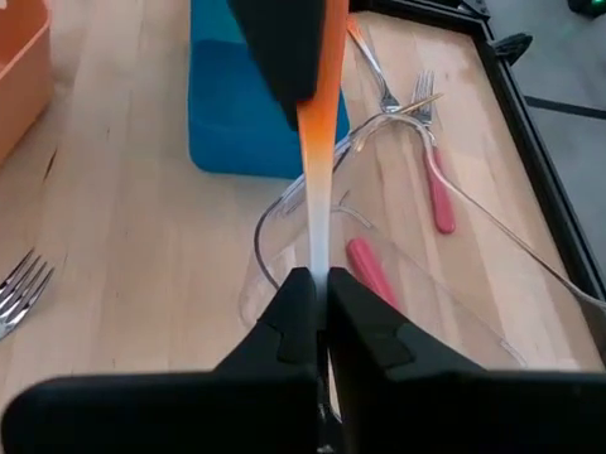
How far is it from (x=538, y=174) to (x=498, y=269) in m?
0.14

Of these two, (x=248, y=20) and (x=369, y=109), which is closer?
(x=248, y=20)

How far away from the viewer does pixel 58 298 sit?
0.26 m

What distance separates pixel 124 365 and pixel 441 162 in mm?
358

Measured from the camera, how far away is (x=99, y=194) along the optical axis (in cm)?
30.2

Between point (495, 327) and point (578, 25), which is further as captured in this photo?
point (578, 25)

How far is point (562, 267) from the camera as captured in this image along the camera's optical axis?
1.396ft

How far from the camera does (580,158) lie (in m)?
2.12

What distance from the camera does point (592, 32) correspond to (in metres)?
2.90

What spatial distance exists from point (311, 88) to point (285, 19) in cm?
1.7

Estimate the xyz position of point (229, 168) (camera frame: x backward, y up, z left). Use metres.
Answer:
(-0.334, 0.048, 0.061)

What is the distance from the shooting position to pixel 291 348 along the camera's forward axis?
0.07 meters

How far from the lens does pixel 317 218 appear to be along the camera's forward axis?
0.10 m

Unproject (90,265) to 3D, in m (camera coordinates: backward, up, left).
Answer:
(-0.276, -0.027, 0.149)

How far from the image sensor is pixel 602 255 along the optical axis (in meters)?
1.82

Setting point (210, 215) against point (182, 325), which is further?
point (210, 215)

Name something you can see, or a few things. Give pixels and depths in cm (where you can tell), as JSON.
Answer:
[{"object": "clear container", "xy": [403, 252]}, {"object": "orange-handled fork", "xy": [313, 189], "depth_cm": 10.3}]

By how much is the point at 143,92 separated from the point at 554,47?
9.837 feet
